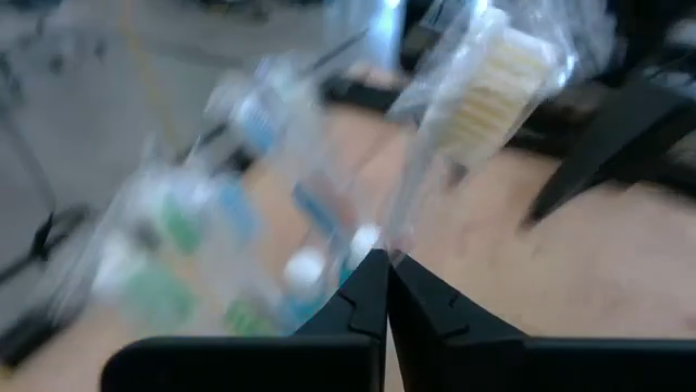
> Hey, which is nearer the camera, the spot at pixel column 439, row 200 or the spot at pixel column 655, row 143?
spot at pixel column 655, row 143
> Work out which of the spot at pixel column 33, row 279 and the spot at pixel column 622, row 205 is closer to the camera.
spot at pixel column 622, row 205
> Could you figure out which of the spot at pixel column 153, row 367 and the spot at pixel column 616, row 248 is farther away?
spot at pixel column 616, row 248
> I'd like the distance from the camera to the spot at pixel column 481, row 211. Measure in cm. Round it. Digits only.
39
